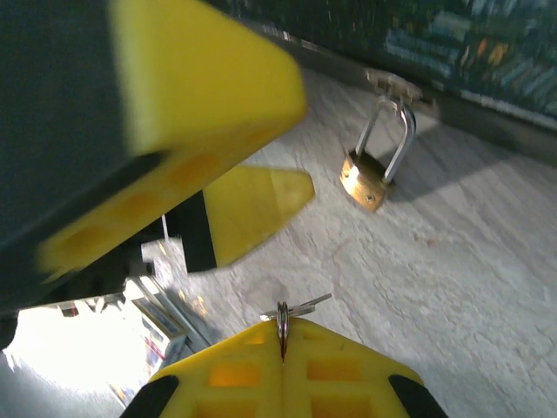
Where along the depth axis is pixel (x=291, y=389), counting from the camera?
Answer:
Roughly 0.059 meters
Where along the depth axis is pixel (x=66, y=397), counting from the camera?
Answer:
Roughly 0.384 meters
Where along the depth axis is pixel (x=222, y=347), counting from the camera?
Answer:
Roughly 0.075 meters
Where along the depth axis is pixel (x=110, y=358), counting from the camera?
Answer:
Roughly 0.335 meters
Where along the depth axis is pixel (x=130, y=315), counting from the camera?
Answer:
Roughly 0.306 meters
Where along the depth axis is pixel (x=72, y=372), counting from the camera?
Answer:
Roughly 0.375 meters
